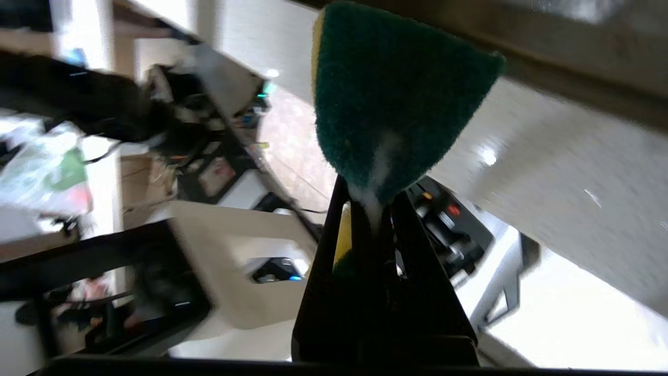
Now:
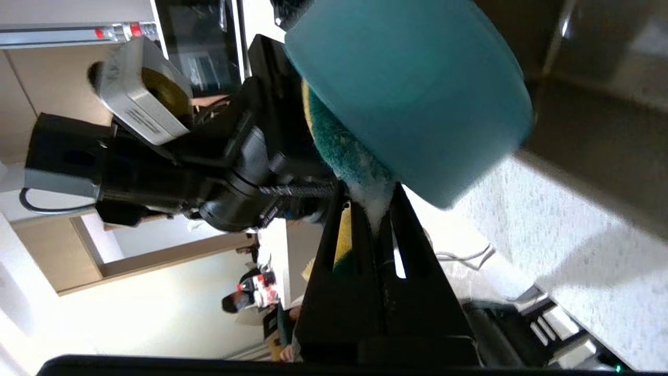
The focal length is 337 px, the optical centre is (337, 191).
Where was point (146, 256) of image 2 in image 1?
out of view
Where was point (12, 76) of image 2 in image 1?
out of view
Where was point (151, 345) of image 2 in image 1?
out of view
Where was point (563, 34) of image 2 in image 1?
out of view
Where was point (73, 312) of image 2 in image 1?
out of view
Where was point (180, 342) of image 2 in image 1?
out of view
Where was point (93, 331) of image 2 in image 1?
out of view
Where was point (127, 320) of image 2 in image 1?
out of view
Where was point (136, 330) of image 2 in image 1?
out of view
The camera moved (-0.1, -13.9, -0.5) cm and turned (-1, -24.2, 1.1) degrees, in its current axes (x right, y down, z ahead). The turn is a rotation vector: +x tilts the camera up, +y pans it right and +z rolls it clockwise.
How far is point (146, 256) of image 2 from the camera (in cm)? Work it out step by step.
Same point in image 1: out of view, so can't triangulate
Estimated depth ≈ 408.5 cm
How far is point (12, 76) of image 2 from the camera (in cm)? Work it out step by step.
Same point in image 1: out of view, so can't triangulate
Estimated depth ≈ 282.4 cm
